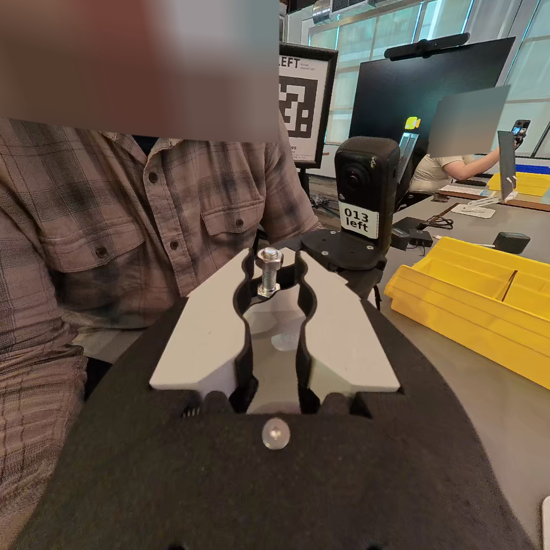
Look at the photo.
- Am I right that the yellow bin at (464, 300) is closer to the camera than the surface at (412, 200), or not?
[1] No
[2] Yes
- [2] Yes
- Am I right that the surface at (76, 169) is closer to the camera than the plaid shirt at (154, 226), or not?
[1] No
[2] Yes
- [2] Yes
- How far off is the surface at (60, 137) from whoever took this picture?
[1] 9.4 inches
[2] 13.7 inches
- [1] 9.4 inches
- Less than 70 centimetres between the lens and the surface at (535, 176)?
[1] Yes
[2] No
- [2] No
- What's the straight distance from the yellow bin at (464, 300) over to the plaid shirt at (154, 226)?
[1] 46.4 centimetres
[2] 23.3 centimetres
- [1] 46.4 centimetres
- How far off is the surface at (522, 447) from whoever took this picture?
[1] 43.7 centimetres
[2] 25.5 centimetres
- [2] 25.5 centimetres
